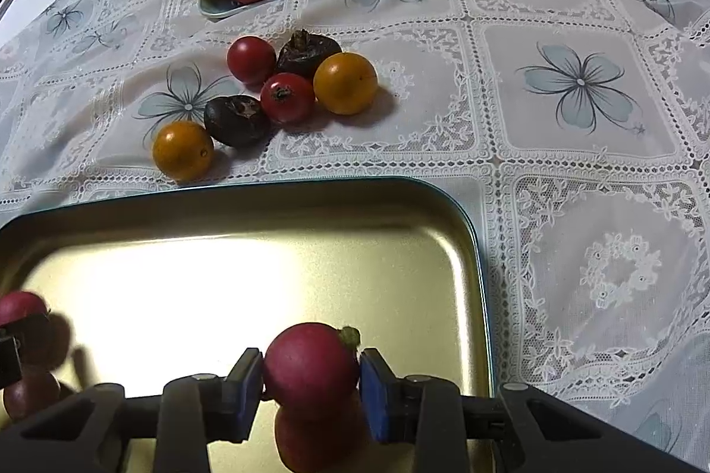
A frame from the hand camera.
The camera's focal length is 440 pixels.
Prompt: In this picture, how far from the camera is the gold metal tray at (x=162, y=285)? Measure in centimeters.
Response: 24.5 cm

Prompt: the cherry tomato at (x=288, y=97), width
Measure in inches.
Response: 1.3 in

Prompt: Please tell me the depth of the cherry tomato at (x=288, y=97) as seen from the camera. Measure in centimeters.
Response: 25.1 cm

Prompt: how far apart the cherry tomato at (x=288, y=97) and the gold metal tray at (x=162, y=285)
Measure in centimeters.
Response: 13.2 cm

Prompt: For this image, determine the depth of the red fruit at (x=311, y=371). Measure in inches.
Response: 5.0 in

